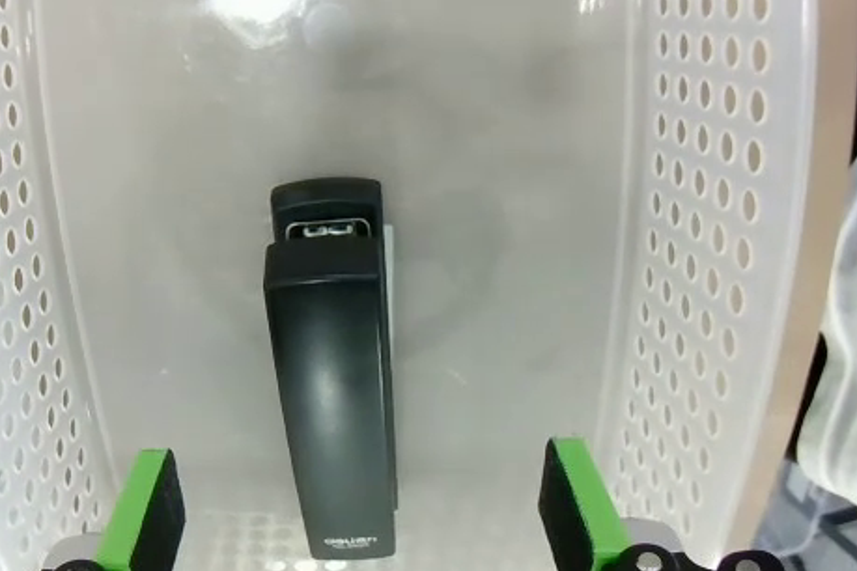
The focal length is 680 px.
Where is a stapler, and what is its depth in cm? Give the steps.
Location: (335, 368)
Edges: (274, 373), (390, 365)
Size in pixels = sqrt((390 - 274)^2 + (373 - 365)^2) = 116 px
Physical size ≈ 2.9 cm
Depth = focal length * physical size / size in pixels = 680 * 2.9 / 116 = 17.0 cm
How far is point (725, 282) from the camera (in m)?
0.154
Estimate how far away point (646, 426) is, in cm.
20.0
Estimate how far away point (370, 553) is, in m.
0.201
